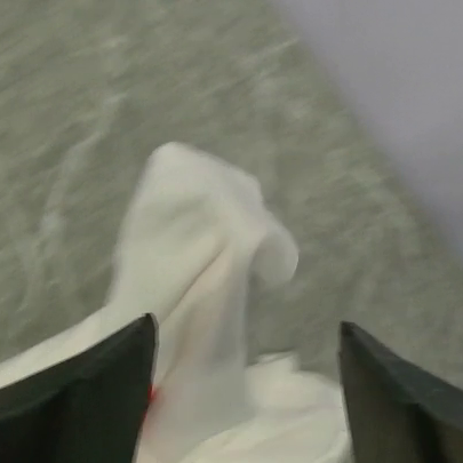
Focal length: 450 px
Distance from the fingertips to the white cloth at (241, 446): 11.0 inches.
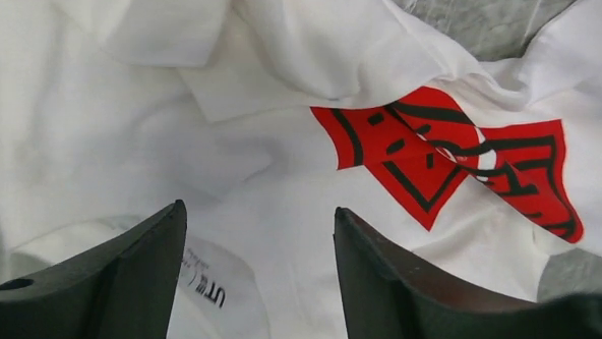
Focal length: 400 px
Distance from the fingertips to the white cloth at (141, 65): 3.8 inches.
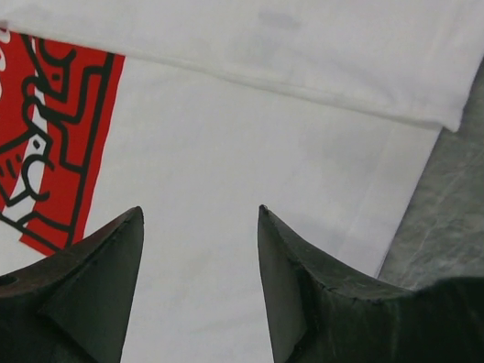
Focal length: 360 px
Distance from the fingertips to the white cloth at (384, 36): 6.2 inches.
